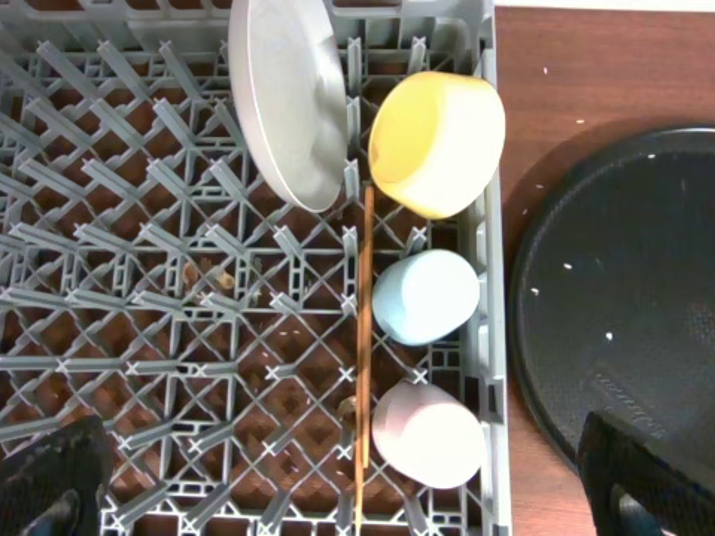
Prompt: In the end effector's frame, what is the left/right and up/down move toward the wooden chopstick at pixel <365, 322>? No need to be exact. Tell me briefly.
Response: Move 1 centimeter to the right and 16 centimeters down.

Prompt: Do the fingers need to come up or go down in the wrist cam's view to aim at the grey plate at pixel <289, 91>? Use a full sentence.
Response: Aiming the end effector at the grey plate at pixel <289, 91> requires, in the camera image, a move up.

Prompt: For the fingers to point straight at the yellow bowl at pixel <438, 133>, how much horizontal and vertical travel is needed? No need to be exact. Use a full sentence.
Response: The gripper is lined up with the yellow bowl once it moves 6 centimeters to the right and 1 centimeter up.

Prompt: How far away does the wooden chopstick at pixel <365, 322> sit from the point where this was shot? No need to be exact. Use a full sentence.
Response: The photo places the wooden chopstick at pixel <365, 322> at a depth of 42 centimeters.

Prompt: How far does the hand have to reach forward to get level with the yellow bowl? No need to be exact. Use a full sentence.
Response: The forward offset of the yellow bowl from the gripper's fingertips along the tool axis is 28 centimeters.

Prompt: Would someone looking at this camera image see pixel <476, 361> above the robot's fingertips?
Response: Yes.

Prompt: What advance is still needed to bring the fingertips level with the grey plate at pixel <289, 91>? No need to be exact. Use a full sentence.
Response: The approach depth from the fingertips to the grey plate at pixel <289, 91> is about 35 centimeters.

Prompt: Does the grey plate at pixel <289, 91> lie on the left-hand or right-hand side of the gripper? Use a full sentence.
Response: With respect to the fingers, the grey plate at pixel <289, 91> is located on the left.

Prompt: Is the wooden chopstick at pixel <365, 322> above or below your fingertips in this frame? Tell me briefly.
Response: The wooden chopstick at pixel <365, 322> appears above the fingertips in the frame.

